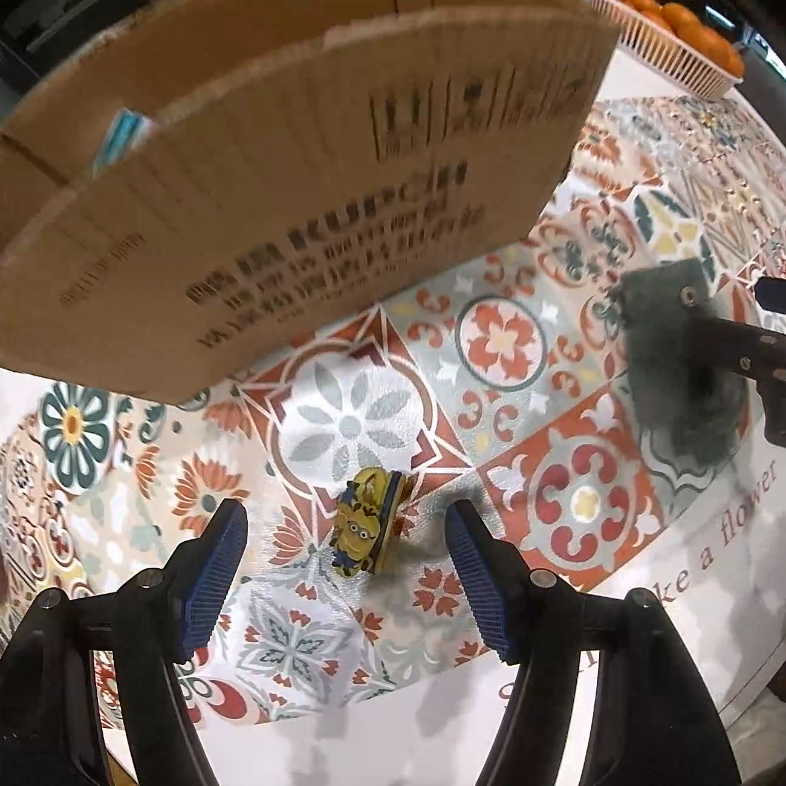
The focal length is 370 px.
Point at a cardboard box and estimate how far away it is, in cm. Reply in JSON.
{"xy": [254, 182], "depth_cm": 7.7}
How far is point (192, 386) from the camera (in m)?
0.186
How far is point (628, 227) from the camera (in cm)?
17.3
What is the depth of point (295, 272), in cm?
12.8
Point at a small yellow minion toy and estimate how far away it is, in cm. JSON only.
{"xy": [367, 525], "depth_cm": 15.6}
